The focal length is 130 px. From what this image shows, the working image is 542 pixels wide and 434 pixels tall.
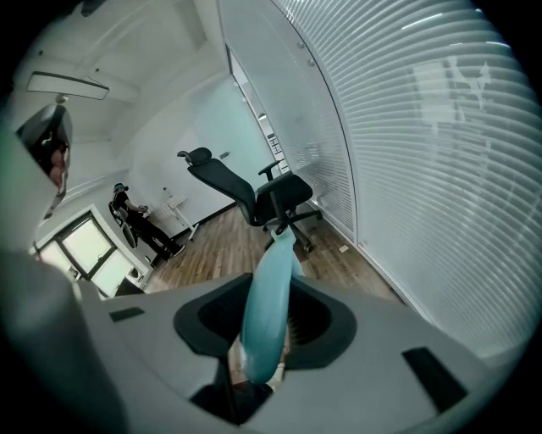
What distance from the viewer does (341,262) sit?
0.79 m

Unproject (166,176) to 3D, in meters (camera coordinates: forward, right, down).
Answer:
(2.112, -2.143, -0.729)

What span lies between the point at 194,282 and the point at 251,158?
7.149 feet

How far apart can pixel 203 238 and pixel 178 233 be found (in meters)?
1.19

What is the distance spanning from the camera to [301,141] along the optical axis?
91.5 centimetres

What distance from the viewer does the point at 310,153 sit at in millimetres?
896

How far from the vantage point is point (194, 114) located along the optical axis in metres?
1.77

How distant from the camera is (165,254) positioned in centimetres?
203.5

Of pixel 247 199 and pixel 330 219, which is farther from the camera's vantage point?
pixel 330 219

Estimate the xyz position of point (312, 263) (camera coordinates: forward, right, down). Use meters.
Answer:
(0.893, 0.309, 0.380)

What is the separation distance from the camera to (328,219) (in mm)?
1170

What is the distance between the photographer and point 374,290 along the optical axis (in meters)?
0.54

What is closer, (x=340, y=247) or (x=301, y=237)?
(x=340, y=247)

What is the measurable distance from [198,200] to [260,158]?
5.012ft

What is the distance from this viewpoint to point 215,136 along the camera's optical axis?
2010 millimetres

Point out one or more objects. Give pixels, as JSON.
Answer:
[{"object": "teal handle", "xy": [269, 289]}, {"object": "black office chair", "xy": [251, 196]}]

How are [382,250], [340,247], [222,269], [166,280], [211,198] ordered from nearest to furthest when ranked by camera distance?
[382,250] → [340,247] → [222,269] → [166,280] → [211,198]

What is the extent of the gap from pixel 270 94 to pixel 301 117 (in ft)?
1.60
